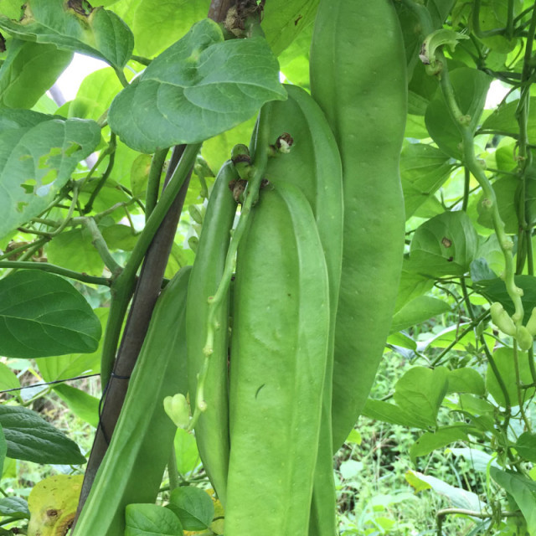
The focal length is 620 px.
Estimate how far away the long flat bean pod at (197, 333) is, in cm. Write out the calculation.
Endpoints: (225, 162), (214, 491)
Physical size ≈ 22.0 cm
Size in pixels = √((225 − 214)² + (491 − 162)²) = 329 px
Depth = focal length × physical size / size in pixels = 620 × 22.0 / 329 = 41.5 cm
